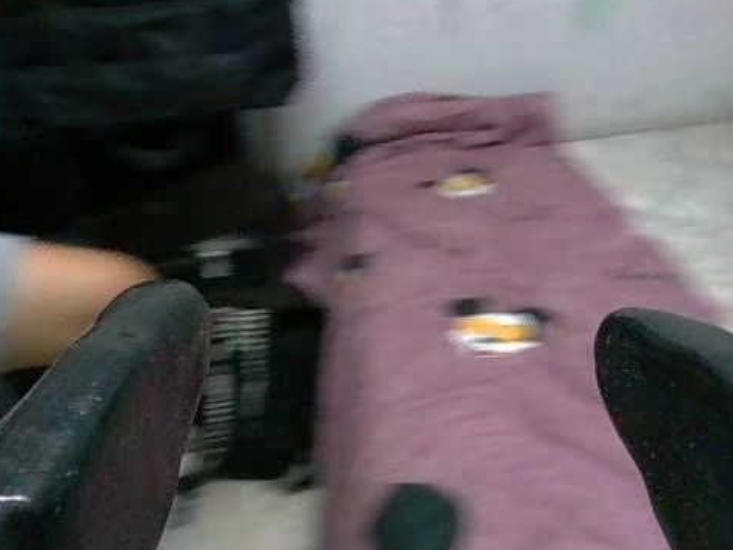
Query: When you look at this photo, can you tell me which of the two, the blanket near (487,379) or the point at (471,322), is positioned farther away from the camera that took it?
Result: point at (471,322)
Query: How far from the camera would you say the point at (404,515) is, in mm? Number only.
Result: 555
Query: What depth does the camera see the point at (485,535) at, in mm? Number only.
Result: 513
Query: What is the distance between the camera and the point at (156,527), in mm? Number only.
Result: 82
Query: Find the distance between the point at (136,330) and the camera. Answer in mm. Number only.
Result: 79
